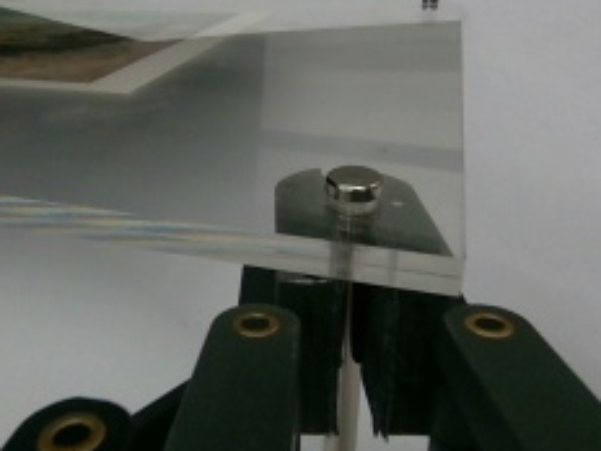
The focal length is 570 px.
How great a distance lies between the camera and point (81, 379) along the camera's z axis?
0.162 m

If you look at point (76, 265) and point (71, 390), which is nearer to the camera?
point (71, 390)

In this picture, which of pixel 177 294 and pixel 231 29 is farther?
pixel 231 29

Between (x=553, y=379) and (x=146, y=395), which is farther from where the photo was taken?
(x=146, y=395)

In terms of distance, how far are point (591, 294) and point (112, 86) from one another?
0.208m

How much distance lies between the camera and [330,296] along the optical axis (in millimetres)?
81

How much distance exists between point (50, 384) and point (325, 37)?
0.191 metres

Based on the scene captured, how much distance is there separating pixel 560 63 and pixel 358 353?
0.672 ft

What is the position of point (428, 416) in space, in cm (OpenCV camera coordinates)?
(1.7, 2.6, 7.8)

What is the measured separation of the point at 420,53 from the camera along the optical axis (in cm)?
25.3

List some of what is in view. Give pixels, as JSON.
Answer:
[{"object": "leg", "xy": [340, 434]}]

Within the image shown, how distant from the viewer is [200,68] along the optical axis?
0.256 m

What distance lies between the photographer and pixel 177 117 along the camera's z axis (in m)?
0.232

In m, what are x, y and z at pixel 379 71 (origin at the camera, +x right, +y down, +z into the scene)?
(0.035, -0.068, 0.244)

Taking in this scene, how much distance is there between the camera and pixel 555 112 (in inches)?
8.62

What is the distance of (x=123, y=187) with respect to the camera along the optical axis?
0.684 ft

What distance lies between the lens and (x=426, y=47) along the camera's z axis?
25.5 centimetres

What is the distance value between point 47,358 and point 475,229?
139mm
